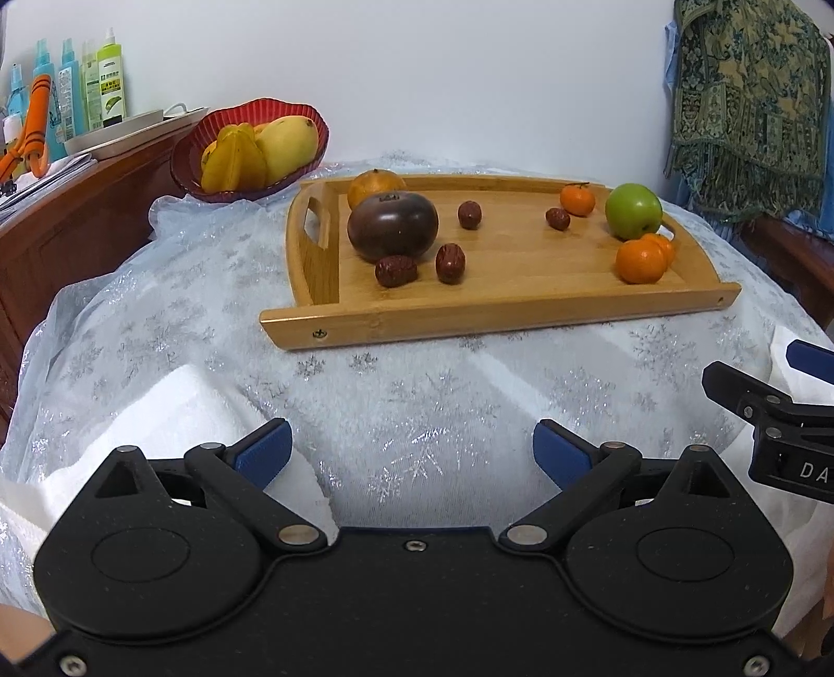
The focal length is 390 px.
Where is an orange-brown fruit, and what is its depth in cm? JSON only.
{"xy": [371, 182], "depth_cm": 30.8}
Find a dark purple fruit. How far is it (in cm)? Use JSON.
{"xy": [389, 224], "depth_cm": 25.2}
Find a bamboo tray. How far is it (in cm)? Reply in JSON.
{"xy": [528, 276], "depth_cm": 27.4}
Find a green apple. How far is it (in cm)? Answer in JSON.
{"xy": [632, 208], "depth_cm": 31.1}
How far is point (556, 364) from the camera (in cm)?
21.8
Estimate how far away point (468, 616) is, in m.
0.04
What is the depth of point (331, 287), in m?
0.24
